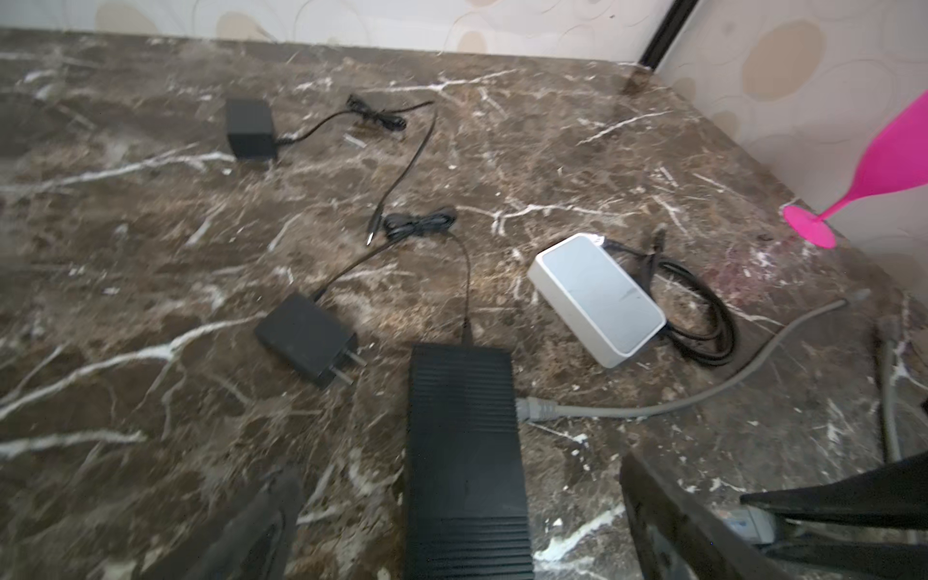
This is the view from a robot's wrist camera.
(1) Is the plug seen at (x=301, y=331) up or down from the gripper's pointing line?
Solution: Move the gripper down.
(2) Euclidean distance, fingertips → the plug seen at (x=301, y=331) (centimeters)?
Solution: 14.2 centimeters away.
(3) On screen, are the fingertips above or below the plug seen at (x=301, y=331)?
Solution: The fingertips appear below the plug seen at (x=301, y=331) in the image.
